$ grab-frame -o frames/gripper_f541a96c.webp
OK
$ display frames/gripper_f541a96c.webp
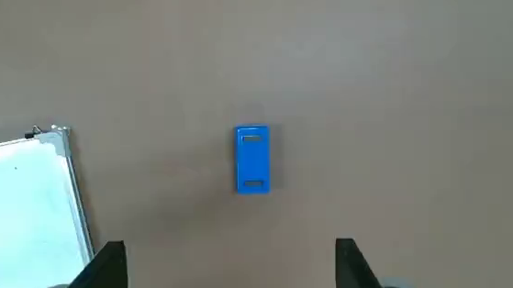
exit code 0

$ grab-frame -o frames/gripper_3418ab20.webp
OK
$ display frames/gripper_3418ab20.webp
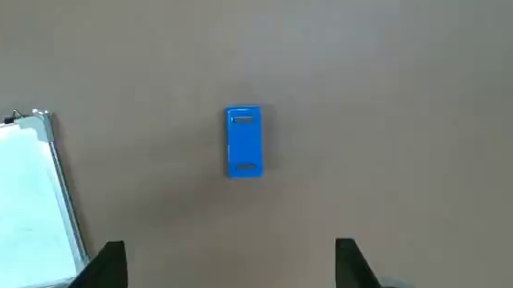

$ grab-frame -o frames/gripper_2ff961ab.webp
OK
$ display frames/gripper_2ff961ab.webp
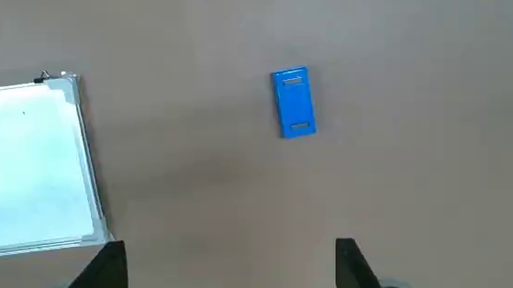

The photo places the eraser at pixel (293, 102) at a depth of 564 mm.
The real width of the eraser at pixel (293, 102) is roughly 58 mm.
